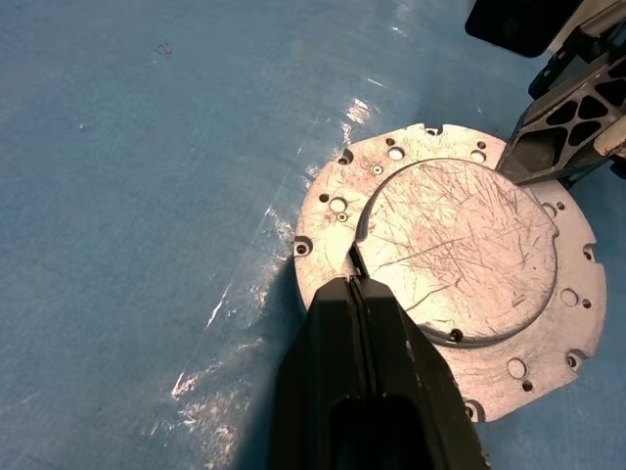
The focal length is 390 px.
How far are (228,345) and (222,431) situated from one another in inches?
0.99

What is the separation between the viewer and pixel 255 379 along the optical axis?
121 mm

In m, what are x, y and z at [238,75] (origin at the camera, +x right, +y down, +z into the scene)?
(-0.037, -0.080, 0.189)

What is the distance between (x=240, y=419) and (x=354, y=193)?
77mm

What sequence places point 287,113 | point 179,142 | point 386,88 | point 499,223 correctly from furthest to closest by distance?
point 386,88, point 287,113, point 179,142, point 499,223

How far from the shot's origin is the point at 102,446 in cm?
10.3

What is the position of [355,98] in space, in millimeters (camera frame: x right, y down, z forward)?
(22, -74, 203)

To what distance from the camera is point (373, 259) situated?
0.105m

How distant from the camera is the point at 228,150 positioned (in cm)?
16.4

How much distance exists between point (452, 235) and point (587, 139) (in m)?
0.058

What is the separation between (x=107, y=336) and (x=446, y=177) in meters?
0.115

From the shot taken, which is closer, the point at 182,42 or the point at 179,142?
the point at 179,142

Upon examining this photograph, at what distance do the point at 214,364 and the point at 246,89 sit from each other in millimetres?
129

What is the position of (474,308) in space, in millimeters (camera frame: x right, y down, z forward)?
(42, 18, 101)

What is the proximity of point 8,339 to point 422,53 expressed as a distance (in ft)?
0.825

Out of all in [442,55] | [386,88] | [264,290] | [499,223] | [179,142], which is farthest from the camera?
[442,55]

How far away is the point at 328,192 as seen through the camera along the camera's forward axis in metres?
0.119

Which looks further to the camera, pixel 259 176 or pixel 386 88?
pixel 386 88

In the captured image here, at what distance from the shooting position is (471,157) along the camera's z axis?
0.420 feet

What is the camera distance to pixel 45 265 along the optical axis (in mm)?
123

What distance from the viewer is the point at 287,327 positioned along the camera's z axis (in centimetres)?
13.2

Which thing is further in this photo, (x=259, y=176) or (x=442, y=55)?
(x=442, y=55)

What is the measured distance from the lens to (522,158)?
0.127 metres
